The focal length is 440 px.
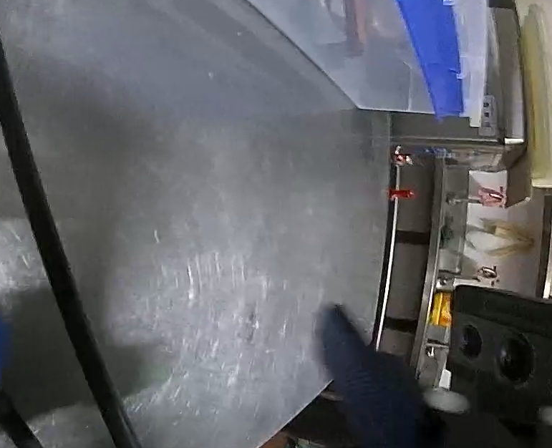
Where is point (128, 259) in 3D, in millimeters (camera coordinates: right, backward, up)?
(-65, -188, -16)

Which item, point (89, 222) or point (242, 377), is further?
point (242, 377)

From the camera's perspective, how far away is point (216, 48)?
0.764 feet

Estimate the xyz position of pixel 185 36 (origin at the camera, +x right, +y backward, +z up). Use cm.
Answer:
(-4.3, -20.8, 9.6)

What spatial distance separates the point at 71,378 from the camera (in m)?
0.163

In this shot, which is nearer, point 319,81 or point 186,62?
point 186,62

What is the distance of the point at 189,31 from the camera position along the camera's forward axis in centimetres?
21.0

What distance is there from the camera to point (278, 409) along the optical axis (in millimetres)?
367

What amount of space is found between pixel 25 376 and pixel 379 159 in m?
0.526

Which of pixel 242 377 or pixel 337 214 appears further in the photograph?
pixel 337 214

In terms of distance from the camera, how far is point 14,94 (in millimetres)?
120

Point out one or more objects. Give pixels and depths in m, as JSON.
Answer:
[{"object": "held chopstick", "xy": [27, 182], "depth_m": 0.125}, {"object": "bench", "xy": [199, 204], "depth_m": 0.233}, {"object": "blue latch", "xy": [432, 46], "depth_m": 0.237}]

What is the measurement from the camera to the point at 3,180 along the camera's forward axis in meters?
0.128

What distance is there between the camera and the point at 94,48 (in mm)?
157

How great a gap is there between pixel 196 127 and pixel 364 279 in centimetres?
38.6

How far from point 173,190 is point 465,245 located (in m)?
2.354

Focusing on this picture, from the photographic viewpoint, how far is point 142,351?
20.2cm

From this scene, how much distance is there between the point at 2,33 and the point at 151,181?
97mm
